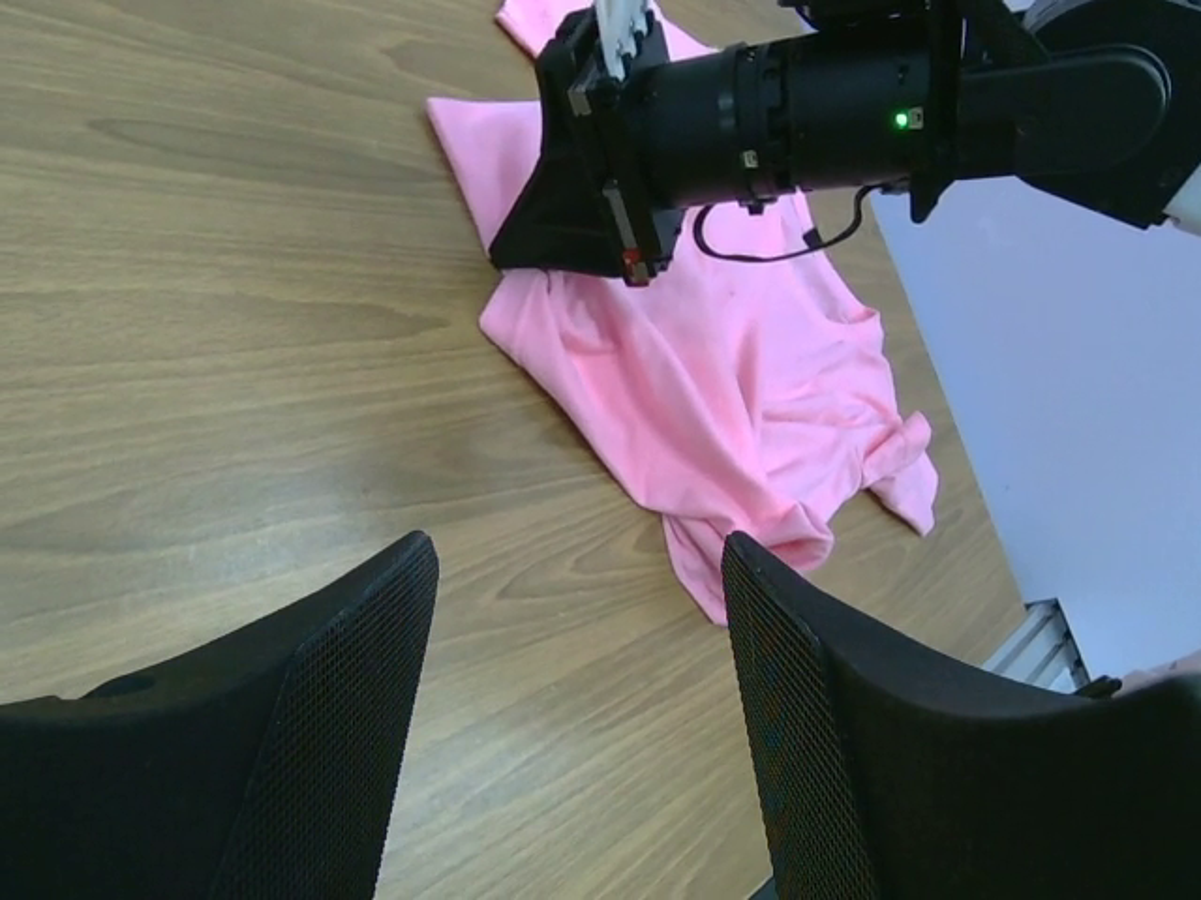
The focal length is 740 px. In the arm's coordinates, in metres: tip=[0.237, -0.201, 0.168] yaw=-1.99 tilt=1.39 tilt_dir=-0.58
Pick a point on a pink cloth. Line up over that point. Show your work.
Pink cloth: at (727, 385)
Where the gripper would land: (296, 653)
Error right in the picture ≈ 0.232 m
Error up in the picture ≈ 0.191 m
Picture right, in the arm's axes = (cos(yaw), sin(yaw)) = (cos(-1.99), sin(-1.99)) = (-0.407, -0.913)
Picture up, in the arm's axes = (-sin(yaw), cos(yaw)) = (0.913, -0.407)
Move = error right × picture right + error up × picture up = 0.232 × (-0.407, -0.913) + 0.191 × (0.913, -0.407) = (0.080, -0.290) m
Goal = tip + move = (0.237, -0.201) + (0.080, -0.290) = (0.317, -0.491) m
Length of the move = √(0.080² + (-0.290)²) = 0.301 m
Lined up already (within 0.02 m)? 0.301 ≥ 0.02, so no
